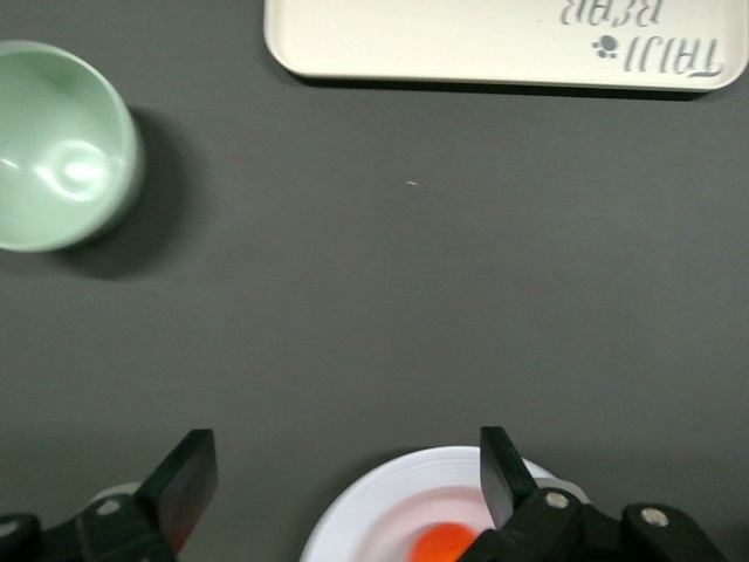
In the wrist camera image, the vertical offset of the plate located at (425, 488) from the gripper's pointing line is 9.5 cm down.
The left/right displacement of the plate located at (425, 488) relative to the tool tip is 4.4 cm right.
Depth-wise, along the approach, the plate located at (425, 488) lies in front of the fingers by 14.9 cm.
